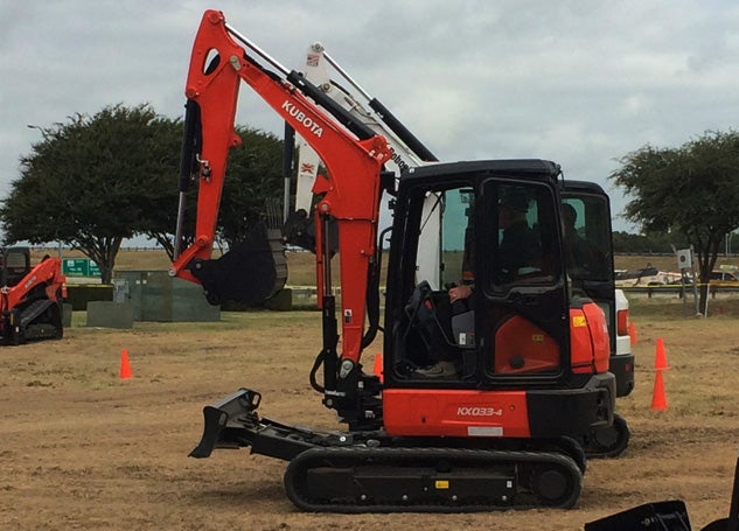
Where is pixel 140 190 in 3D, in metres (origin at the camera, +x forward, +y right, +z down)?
(42.19, -9.40, -3.07)

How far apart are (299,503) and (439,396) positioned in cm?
133

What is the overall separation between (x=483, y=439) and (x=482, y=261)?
1.33 meters

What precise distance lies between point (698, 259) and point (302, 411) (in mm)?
30512

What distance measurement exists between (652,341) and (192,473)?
17415mm

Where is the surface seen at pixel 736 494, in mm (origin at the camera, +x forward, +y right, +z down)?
(3955, 1412, 881)

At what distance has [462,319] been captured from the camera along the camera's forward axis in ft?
25.0

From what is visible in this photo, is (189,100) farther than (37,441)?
No

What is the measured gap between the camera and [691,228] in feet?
126

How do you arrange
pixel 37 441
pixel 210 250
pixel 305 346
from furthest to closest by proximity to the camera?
pixel 305 346, pixel 37 441, pixel 210 250

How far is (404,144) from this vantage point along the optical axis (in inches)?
435

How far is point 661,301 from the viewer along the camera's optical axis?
1766 inches

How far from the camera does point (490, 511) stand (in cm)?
745

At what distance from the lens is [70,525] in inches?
289

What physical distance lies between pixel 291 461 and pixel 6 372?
1231cm

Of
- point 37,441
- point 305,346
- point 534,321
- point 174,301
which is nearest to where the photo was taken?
point 534,321

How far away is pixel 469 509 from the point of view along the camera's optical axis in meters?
7.45

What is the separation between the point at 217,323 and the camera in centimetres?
3347

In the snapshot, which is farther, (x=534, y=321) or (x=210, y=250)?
(x=210, y=250)

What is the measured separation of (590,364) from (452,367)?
1.02 meters

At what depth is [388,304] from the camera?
7.71 meters

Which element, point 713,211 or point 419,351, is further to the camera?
point 713,211

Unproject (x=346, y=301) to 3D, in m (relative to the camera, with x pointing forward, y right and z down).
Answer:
(8.37, -0.19, 0.29)
